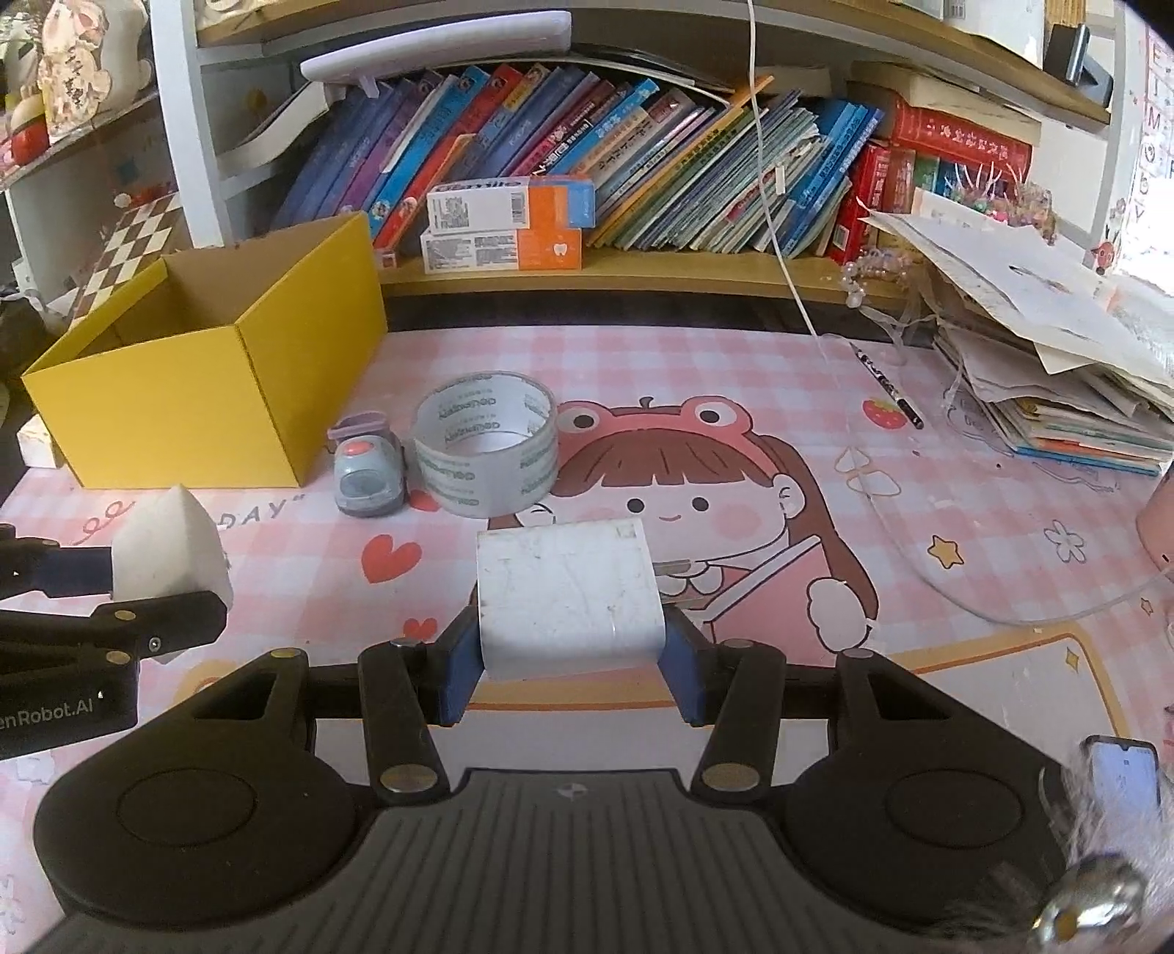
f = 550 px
### Determine whether the white charger block seen at (x=569, y=597) is narrower than 70 millimeters. Reply YES or NO.
YES

### what is distance of the box seen at (x=527, y=200) to the camera
Measure in mm. Roughly is fine. Reply in plain English.
Around 421 millimeters.

### what is distance of the white charger block seen at (x=569, y=597) to the camera
Measure in mm. Roughly is fine. Reply in plain English.
Its depth is about 134 millimeters.

